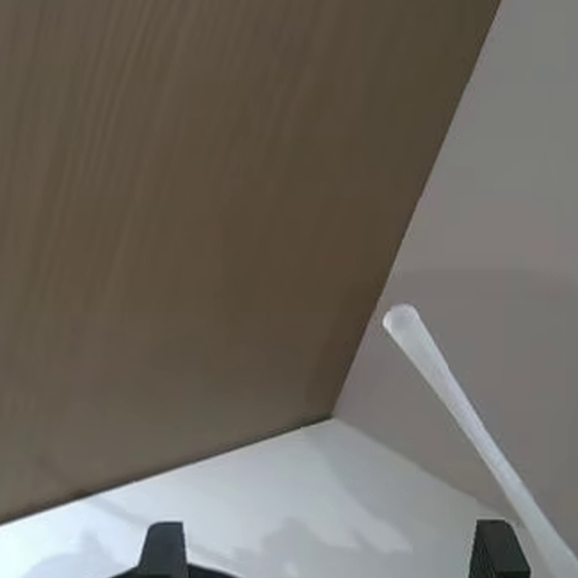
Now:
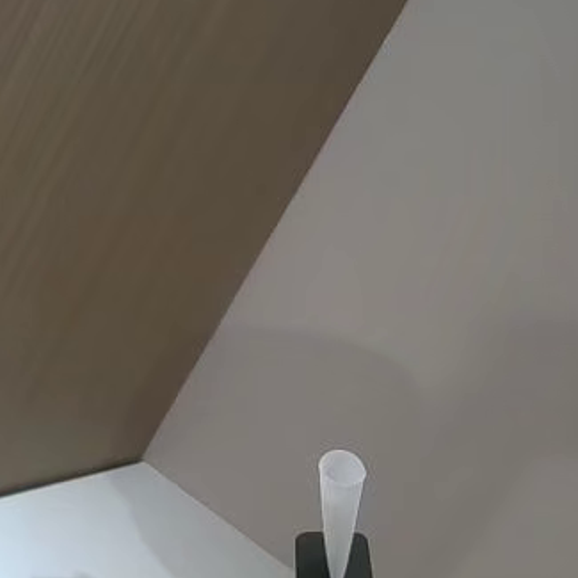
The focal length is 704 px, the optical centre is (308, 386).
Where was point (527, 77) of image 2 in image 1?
out of view
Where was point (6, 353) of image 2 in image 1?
[198, 323]
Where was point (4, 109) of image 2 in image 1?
[165, 98]
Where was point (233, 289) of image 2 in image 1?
[398, 237]
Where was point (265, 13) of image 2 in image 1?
out of view
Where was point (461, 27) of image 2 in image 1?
out of view
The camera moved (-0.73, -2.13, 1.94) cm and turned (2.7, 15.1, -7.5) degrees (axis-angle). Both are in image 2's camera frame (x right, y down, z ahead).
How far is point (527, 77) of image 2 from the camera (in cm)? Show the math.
In image 1: out of view, so can't triangulate
Depth by eye ≈ 67.9 cm
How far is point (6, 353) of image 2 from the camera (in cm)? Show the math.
In image 1: (198, 323)
Lens distortion: small
Corrected for the turn = (198, 323) rotated by (-2.7, -15.1, 7.5) degrees = (4, 325)
Disparity in y = 325 − 353 = -28 px
Pixels from centre = 325 − 386 = -61 px
Depth = (focal length × move down − pixels from centre × move ahead) ÷ disparity = (704 × (-2.13) − (-61) × 1.94) ÷ (-28) = (-1499.52 − (-118.34)) ÷ (-28) = -1381.18 ÷ (-28) = 49.3 cm
